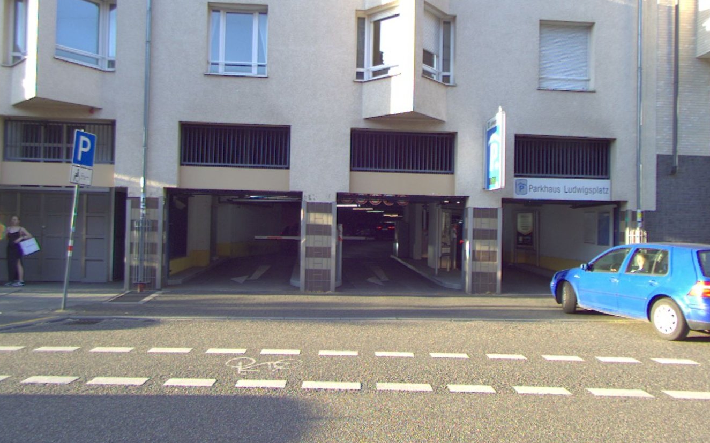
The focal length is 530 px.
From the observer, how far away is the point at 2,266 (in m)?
13.2

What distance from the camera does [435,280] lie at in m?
14.2

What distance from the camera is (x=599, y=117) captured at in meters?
13.1

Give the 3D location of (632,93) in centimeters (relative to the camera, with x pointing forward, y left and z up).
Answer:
(1316, -688, 305)

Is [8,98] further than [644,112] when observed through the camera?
No

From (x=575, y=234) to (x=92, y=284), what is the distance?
13.3 m

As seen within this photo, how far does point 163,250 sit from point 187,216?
4074 millimetres

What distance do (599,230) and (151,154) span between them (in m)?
11.8

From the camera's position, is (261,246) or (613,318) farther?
(261,246)

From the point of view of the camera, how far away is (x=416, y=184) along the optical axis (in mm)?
12787

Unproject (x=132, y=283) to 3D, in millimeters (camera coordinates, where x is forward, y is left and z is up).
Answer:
(12023, 5101, -1360)

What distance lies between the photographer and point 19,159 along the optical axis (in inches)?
471

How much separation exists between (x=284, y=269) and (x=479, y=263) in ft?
20.7

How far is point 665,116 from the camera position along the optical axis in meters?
13.2

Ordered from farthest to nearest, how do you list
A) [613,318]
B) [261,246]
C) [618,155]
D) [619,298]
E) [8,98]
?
1. [261,246]
2. [618,155]
3. [8,98]
4. [613,318]
5. [619,298]

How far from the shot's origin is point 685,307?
776 cm

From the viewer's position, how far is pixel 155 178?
39.5 feet

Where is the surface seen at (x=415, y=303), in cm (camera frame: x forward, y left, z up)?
(1074, -121, -160)

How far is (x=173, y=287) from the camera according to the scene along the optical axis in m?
12.0

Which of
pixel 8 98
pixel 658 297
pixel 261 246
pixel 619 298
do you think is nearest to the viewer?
pixel 658 297

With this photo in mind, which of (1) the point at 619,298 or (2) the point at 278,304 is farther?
(2) the point at 278,304

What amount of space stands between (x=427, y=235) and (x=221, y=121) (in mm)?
8260

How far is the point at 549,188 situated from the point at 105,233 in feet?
36.8
